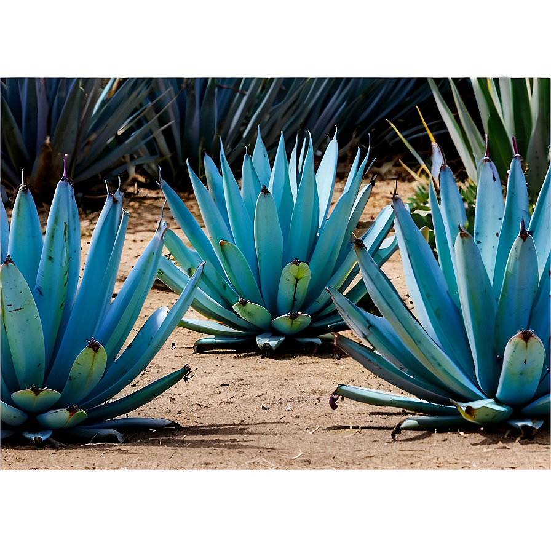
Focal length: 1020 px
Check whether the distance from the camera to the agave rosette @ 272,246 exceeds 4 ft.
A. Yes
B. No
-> A.
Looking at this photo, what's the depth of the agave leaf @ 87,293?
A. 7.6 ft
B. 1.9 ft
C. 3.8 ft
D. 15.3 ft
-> A.
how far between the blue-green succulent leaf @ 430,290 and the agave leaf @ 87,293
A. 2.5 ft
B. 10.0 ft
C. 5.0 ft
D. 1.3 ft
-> A.
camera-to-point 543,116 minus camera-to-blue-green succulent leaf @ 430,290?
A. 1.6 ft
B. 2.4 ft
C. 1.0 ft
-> B.
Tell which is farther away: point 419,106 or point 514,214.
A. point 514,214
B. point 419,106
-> B.
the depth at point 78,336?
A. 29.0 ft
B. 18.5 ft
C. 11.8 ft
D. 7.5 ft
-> D.
